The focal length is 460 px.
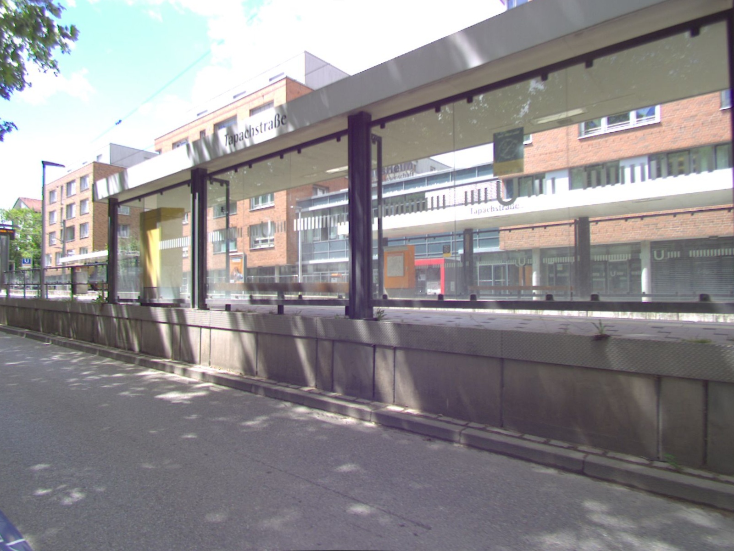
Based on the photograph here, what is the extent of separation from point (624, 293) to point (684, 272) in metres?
0.42

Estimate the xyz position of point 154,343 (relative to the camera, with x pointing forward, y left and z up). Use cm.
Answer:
(825, 392, -122)

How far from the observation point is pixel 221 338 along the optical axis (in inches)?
273

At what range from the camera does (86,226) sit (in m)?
52.8

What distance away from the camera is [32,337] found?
11.6 metres

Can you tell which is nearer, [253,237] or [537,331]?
[537,331]

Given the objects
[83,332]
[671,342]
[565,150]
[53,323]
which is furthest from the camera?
[53,323]

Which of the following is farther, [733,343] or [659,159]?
[659,159]

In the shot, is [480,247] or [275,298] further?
[275,298]

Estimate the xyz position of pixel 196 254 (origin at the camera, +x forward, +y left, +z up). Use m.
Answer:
(7.53, 2.86, 0.35)

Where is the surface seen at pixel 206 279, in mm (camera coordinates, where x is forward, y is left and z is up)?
(7449, 2672, -66)

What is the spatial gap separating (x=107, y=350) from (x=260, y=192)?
4.58 metres

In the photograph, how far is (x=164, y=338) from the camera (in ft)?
26.4

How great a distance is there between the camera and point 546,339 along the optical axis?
13.1ft

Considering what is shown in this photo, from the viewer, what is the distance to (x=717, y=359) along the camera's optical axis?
3.32 metres

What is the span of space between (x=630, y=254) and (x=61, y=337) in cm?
1253

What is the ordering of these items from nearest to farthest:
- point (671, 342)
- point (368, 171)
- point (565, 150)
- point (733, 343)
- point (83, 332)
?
point (733, 343), point (671, 342), point (565, 150), point (368, 171), point (83, 332)

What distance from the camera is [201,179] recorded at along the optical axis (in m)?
7.56

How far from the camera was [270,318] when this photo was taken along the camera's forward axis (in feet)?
20.4

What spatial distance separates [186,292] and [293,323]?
3002 millimetres

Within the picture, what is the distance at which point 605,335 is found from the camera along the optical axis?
3.73 m

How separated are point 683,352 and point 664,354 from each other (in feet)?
0.37

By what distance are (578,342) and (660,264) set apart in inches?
33.0
